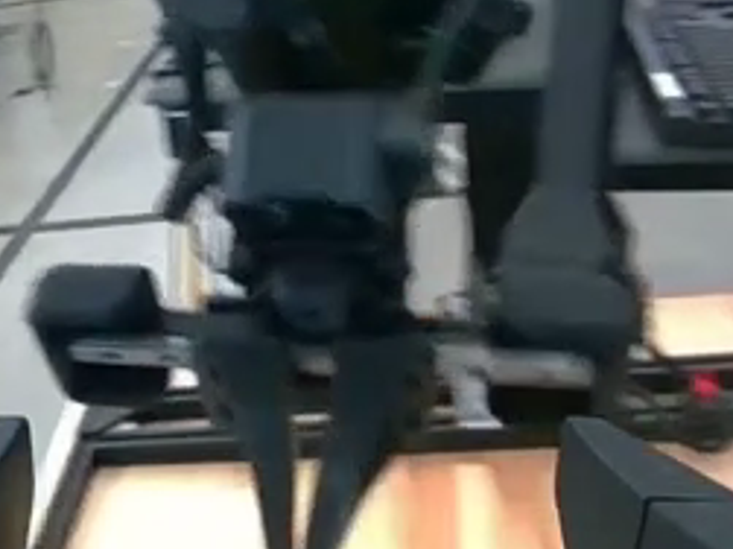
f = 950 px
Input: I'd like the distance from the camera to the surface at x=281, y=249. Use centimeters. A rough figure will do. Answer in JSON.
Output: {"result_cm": 28}
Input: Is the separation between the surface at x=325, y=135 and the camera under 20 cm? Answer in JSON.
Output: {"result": false}
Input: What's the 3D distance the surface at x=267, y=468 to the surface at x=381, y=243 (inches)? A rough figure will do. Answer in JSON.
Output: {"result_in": 3}
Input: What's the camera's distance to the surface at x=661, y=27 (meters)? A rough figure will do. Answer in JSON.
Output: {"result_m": 1.14}
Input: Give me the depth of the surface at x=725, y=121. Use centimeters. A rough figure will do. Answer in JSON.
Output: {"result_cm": 91}
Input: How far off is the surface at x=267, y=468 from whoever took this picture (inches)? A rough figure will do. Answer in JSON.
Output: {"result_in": 11}
